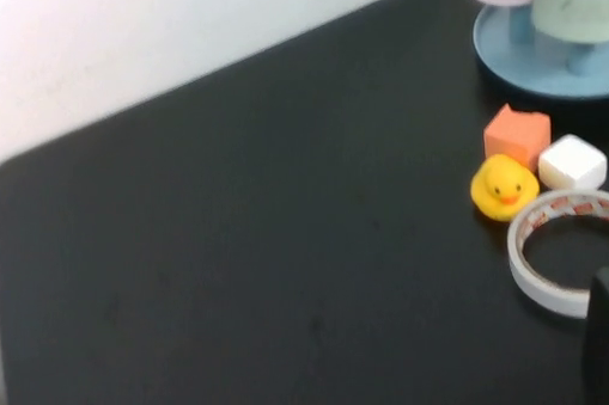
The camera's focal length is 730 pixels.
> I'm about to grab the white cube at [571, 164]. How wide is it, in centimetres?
about 4.8 centimetres
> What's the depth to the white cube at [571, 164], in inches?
about 20.8 inches
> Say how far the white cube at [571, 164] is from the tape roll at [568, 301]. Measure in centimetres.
about 10.8 centimetres
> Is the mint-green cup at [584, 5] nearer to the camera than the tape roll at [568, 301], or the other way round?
the tape roll
